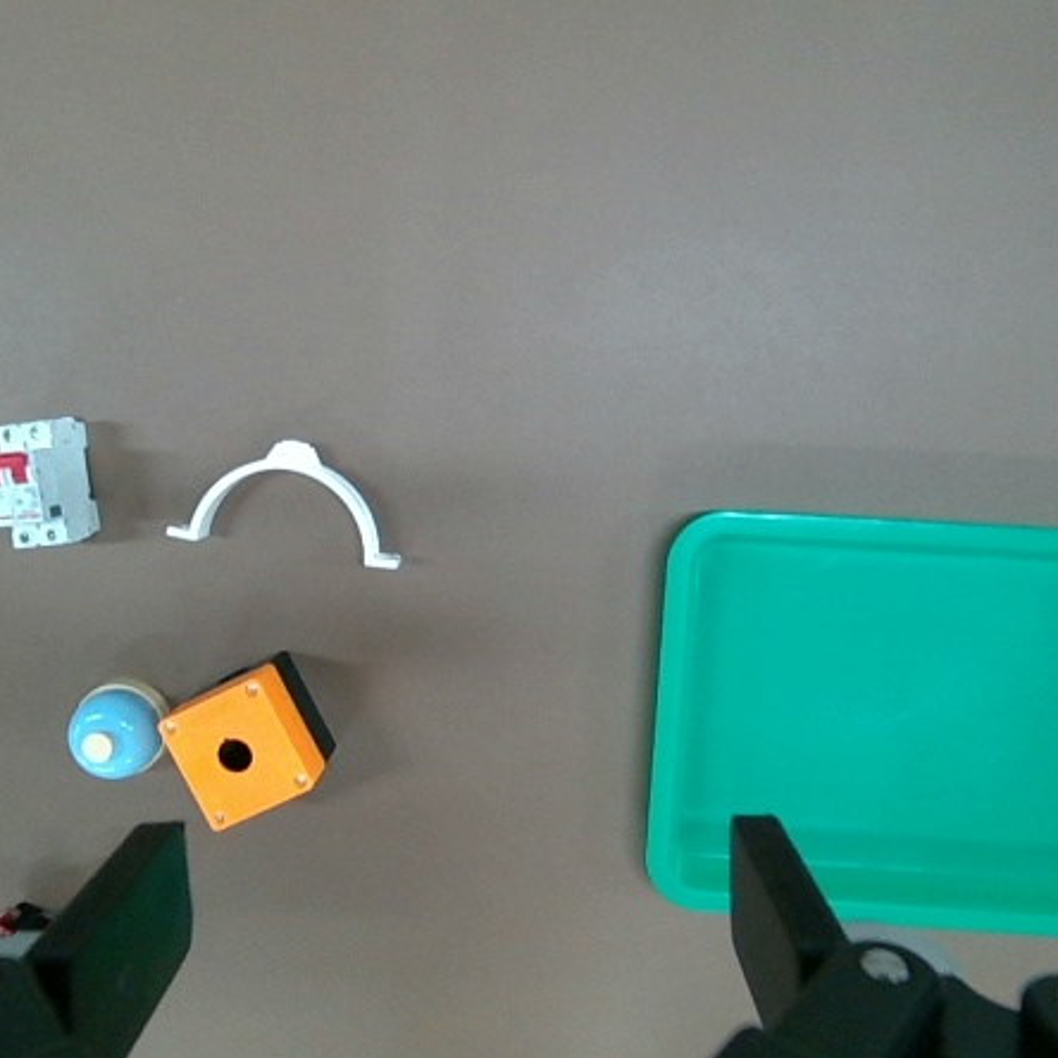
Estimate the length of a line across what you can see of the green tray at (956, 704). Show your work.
True span ~ 25.8 cm
Opposite edges: (915, 922), (943, 523)
Span in the image = sqrt((943 - 915)**2 + (922 - 523)**2) = 400 px
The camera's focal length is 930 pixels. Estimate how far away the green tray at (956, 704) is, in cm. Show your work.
Distance from the camera = focal length * true span / span in the image = 930 * 25.8 / 400 = 60.0 cm
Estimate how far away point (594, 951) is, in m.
0.633
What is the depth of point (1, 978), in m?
0.105
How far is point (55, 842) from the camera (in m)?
0.642
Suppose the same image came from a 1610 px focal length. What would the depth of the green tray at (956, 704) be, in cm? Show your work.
Distance from the camera = focal length * true span / span in the image = 1610 * 25.8 / 400 = 103.8 cm
